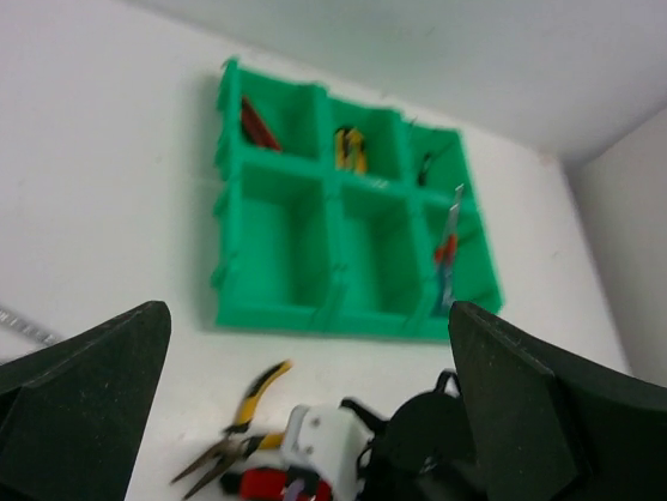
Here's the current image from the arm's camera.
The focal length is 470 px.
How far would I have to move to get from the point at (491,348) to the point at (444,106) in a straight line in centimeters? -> 79.8
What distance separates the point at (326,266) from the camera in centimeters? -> 50.4
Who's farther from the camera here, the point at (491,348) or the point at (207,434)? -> point at (207,434)
